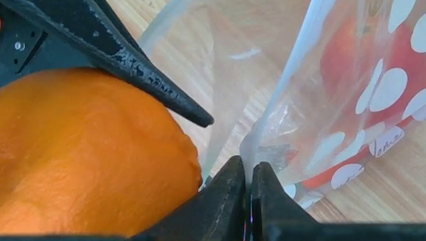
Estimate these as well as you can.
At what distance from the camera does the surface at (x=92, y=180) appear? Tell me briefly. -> Approximately 8.7 cm.
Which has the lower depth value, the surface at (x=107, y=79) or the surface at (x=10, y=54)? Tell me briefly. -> Closer: the surface at (x=107, y=79)
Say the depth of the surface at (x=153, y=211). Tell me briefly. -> I'd say 9.5 cm.
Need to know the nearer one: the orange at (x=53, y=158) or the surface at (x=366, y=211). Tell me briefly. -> The orange at (x=53, y=158) is the nearer one.
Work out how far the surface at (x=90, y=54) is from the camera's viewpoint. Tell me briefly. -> Looks like 10.1 cm.
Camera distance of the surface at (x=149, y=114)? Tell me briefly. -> Close to 10.0 cm.
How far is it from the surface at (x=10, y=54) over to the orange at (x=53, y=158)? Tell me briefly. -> Close to 46.2 cm.
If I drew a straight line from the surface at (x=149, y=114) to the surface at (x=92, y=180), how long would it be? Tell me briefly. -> Close to 2.2 cm.
